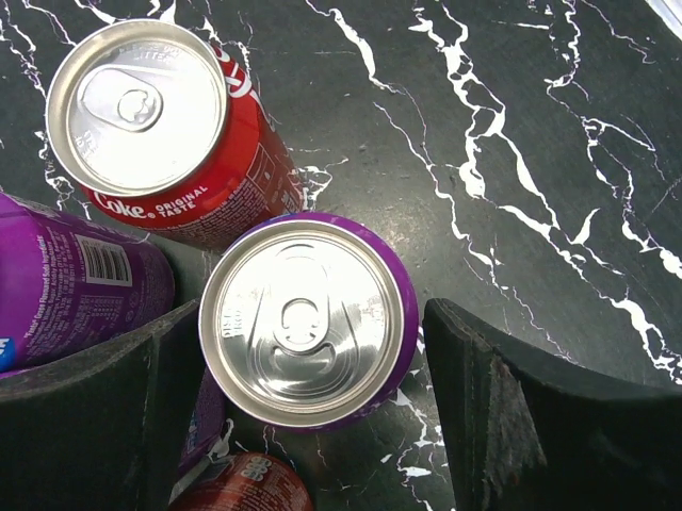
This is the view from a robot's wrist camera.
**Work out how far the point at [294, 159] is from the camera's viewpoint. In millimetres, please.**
approximately 234 millimeters

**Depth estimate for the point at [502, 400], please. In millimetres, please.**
approximately 85 millimeters

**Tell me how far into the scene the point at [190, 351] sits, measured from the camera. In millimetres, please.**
approximately 127 millimeters

